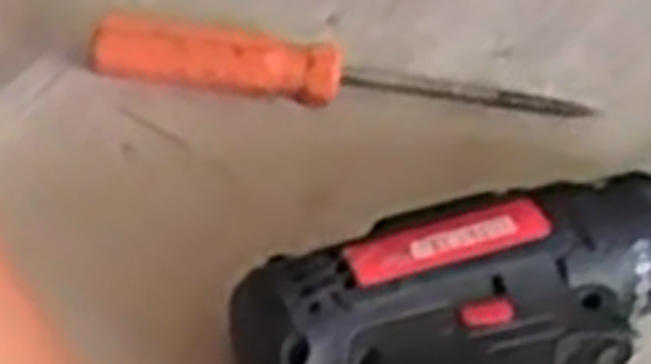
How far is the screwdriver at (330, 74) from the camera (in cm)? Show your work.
Opposite edges: (92, 39), (594, 112)
Actual size across the line of sight ≈ 17.8 cm
Size in the image = √((594 − 92)² + (112 − 39)²) = 507 px
Focal length ≈ 1750 px
Distance = focal length × actual size / size in the image = 1750 × 17.8 / 507 = 61.4 cm
